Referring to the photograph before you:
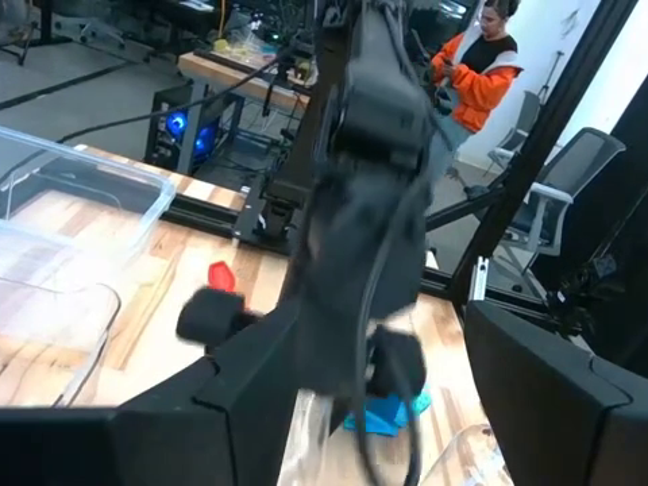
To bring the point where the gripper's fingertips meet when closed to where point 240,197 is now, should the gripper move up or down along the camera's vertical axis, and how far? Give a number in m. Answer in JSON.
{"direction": "up", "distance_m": 0.111}

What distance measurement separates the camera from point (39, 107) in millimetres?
2899

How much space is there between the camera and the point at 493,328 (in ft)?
0.287

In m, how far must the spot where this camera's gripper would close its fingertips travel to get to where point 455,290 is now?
0.734

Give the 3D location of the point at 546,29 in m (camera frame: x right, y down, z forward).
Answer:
(1.918, -1.845, 3.658)

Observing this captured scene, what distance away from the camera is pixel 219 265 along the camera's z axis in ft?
2.017

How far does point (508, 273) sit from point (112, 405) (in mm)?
3029

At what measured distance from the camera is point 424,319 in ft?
2.412

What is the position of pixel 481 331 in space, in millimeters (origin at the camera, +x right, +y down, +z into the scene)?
(35, 20, 95)

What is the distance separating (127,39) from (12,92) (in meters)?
1.786

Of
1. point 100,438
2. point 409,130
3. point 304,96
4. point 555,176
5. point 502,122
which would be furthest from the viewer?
point 502,122

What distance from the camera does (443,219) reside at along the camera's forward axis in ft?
2.403

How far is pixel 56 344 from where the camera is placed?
47.4 centimetres

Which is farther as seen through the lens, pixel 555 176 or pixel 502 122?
pixel 502 122

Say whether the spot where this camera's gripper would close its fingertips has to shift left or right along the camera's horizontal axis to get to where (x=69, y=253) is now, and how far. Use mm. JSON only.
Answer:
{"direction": "left", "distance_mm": 243}

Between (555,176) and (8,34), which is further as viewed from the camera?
(8,34)

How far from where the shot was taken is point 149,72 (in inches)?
169.59

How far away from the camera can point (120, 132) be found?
2.937 meters

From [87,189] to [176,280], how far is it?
162 mm

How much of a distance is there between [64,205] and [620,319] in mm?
2684

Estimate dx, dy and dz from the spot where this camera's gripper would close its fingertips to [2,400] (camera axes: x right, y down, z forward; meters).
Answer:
(-0.308, 0.123, 0.300)

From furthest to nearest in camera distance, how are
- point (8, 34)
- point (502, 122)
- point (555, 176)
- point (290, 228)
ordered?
1. point (502, 122)
2. point (8, 34)
3. point (555, 176)
4. point (290, 228)

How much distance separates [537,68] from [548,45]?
0.646ft

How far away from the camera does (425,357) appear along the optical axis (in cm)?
65.0

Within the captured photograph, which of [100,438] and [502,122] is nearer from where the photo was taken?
[100,438]

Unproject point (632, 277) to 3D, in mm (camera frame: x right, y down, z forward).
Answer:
(540, 60, 730)

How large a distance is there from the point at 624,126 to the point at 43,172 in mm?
3030
